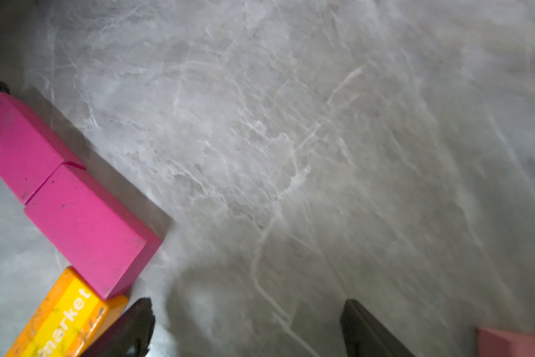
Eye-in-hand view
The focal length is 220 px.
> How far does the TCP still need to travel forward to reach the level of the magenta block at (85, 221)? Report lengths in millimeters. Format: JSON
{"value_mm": 22}
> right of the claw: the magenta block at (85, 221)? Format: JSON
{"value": false}
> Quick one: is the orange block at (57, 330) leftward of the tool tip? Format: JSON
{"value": true}
